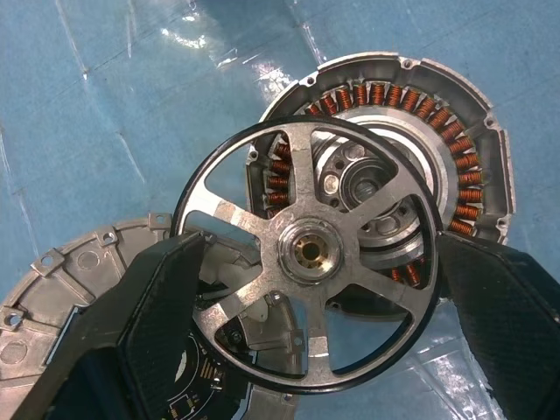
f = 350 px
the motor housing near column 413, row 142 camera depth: 12.2cm.
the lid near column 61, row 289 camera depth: 9.3cm.
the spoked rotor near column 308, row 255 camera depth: 10.0cm.
